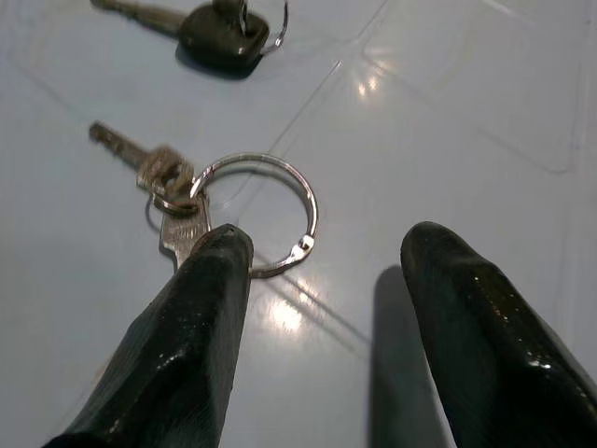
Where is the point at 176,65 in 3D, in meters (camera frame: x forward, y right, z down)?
(0.151, -0.048, -0.061)

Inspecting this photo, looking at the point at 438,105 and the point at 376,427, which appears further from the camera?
the point at 438,105

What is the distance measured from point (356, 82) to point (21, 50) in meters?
0.13

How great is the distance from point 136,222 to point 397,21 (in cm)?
16.8

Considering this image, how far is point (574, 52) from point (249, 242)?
0.719 ft

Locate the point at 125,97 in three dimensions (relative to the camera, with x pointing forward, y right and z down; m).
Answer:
(0.138, -0.063, -0.044)

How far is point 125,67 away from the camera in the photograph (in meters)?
0.15

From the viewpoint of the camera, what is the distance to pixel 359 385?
10.1 centimetres

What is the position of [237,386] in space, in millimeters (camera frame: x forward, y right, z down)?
(95, -15, 42)

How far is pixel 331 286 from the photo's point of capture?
0.376ft

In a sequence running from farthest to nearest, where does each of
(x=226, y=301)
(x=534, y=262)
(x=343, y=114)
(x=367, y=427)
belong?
(x=343, y=114)
(x=534, y=262)
(x=367, y=427)
(x=226, y=301)

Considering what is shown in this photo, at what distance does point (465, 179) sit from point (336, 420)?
0.329 ft

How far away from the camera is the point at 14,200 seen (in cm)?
11.2

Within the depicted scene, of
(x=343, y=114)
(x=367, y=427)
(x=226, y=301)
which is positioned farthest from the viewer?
(x=343, y=114)

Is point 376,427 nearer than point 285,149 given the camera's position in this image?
Yes

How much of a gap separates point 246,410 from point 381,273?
0.06 metres

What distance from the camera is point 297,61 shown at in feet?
0.55

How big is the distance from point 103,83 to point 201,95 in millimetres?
35

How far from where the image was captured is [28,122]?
0.13 m

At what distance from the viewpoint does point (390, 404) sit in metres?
0.10

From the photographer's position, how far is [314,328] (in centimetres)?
10.7

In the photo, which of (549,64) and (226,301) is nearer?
(226,301)

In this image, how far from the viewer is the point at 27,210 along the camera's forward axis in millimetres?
111
